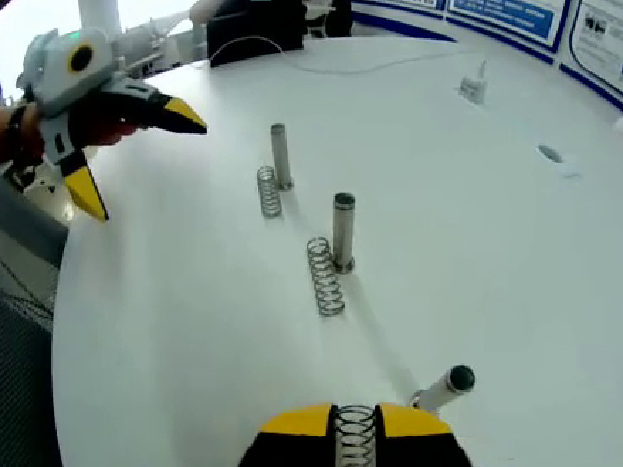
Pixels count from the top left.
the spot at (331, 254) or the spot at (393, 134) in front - the spot at (331, 254)
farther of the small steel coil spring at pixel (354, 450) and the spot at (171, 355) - the spot at (171, 355)
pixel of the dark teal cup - not visible
